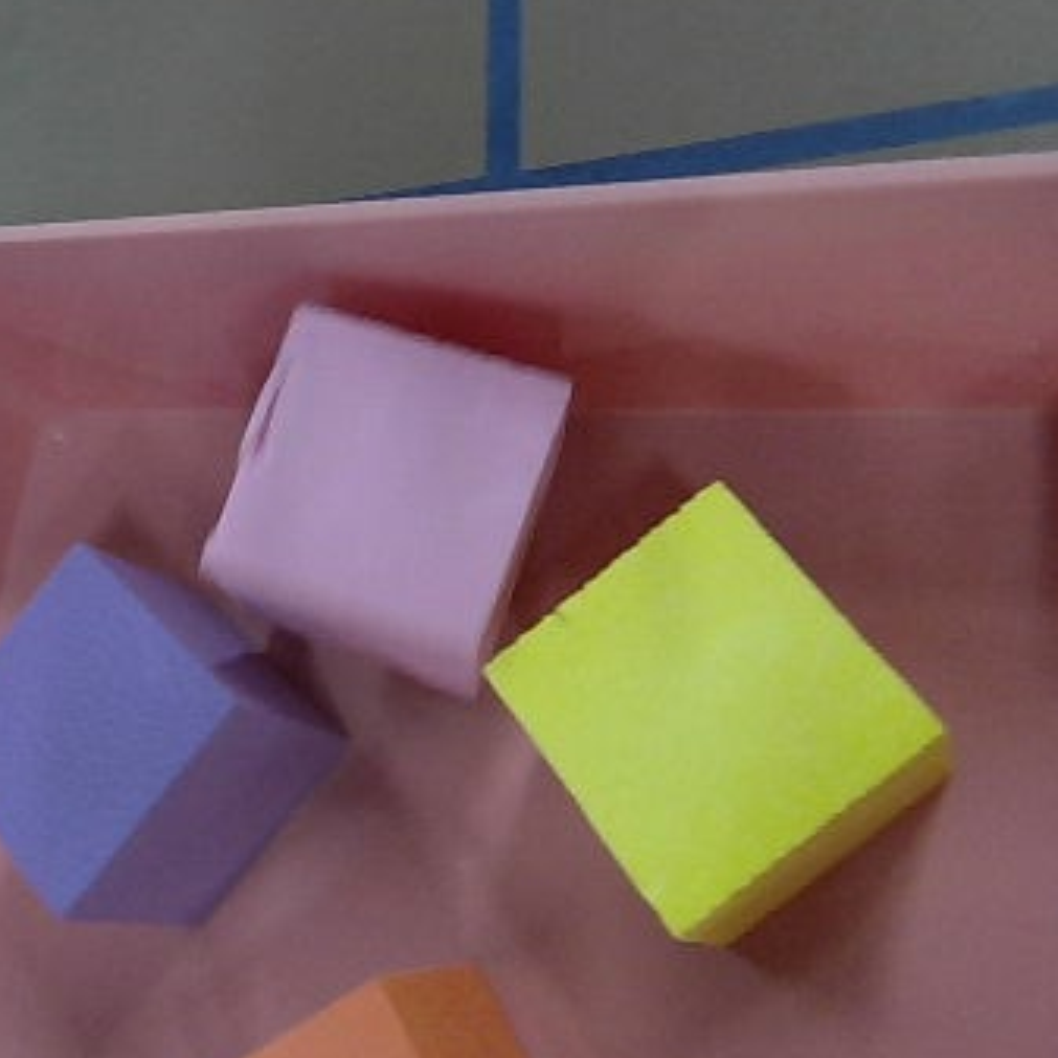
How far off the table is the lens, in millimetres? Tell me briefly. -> The camera is at 352 mm.
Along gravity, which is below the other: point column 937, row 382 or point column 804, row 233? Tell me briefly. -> Point column 937, row 382 is lower.
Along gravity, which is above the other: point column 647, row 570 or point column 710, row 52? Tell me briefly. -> It's point column 647, row 570.
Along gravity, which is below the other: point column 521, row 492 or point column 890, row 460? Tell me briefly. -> Point column 890, row 460 is lower.
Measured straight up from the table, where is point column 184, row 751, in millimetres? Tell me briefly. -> It's 61 mm up.
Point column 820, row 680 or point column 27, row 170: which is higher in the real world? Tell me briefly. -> It's point column 820, row 680.
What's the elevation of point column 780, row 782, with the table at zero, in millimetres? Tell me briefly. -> It's 66 mm up.
